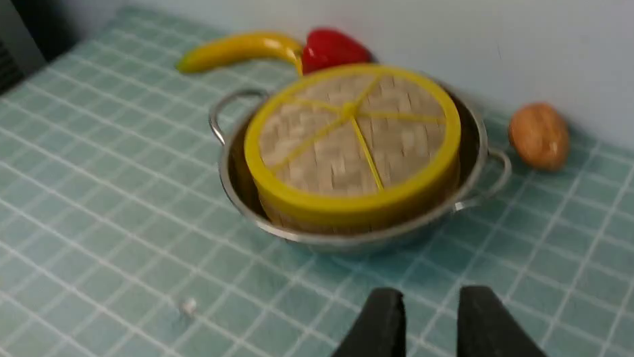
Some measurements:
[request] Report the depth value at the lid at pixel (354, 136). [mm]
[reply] About 612 mm from the camera.
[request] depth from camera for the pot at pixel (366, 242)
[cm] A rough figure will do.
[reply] 56 cm, roughly.
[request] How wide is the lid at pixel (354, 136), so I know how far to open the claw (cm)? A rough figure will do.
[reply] The lid at pixel (354, 136): about 22 cm.
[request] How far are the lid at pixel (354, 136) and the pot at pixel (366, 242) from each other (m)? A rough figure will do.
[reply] ~0.11 m
